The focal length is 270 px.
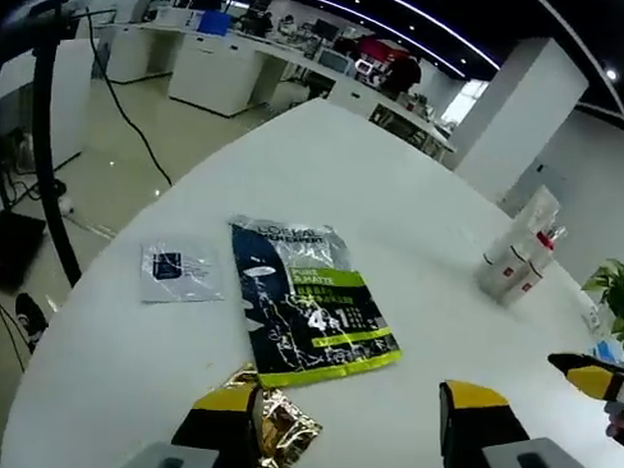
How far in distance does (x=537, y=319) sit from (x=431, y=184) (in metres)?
0.417

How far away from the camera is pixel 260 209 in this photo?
0.884 feet

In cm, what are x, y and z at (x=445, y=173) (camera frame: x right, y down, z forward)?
(47.8, -23.3, 88.5)

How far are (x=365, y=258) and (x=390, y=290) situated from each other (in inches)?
1.73

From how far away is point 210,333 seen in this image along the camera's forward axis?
15.4 centimetres

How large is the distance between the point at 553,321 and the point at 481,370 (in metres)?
0.417

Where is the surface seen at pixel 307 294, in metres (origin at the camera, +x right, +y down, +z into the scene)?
(-0.004, 0.047, 0.209)

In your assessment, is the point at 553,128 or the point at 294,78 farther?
the point at 294,78

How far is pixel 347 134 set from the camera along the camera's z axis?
62.6 cm

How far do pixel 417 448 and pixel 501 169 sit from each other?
2.905 m

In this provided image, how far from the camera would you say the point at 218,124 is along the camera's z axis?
6.881 feet

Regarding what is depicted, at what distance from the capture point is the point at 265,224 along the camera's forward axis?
25.4 centimetres

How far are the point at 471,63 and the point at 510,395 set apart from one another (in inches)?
254.12

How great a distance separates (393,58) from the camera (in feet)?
12.414

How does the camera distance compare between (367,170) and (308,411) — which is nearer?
(308,411)

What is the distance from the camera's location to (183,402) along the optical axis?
114 millimetres

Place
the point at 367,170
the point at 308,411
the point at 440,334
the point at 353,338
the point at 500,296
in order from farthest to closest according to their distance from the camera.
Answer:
the point at 367,170, the point at 500,296, the point at 440,334, the point at 353,338, the point at 308,411

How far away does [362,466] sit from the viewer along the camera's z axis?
11.7 centimetres

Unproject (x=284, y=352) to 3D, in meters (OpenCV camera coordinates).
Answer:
(-0.020, 0.077, 0.165)

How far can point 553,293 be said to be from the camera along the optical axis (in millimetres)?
562

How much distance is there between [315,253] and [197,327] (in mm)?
131

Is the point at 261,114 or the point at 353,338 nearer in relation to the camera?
the point at 353,338

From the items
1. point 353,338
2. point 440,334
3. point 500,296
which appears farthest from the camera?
point 500,296
